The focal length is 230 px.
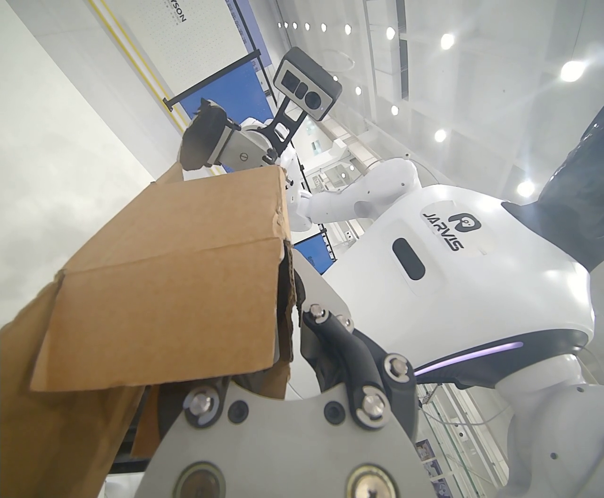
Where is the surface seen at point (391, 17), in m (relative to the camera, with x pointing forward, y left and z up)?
(3.777, -1.879, 4.312)

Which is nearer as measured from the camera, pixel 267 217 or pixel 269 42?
pixel 267 217

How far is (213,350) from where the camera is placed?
64mm

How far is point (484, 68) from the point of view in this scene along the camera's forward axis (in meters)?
3.148

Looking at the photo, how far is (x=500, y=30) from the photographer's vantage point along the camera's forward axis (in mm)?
2679

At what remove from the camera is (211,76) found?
2.341 metres

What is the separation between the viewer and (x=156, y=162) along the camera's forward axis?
1863 mm

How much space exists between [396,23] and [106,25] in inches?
182.86

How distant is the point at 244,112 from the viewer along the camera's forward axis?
8.716 feet

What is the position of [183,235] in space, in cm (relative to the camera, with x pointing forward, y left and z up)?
(9.0, 4.2, 0.7)

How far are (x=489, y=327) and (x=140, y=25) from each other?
326.8cm

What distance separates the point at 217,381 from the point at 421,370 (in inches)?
12.43

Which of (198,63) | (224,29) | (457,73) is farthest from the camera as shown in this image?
(457,73)

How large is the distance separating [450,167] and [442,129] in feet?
2.598

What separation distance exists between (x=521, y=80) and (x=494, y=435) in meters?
6.251

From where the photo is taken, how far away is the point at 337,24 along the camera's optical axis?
479.0cm

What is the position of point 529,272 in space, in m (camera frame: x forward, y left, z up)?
(0.227, -0.261, -0.021)

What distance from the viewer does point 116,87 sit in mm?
1696

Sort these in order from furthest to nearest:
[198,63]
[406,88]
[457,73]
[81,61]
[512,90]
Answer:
[406,88] → [457,73] → [512,90] → [198,63] → [81,61]

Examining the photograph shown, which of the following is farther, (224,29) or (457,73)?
(457,73)

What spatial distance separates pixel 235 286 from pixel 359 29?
6595 millimetres

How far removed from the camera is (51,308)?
76 millimetres
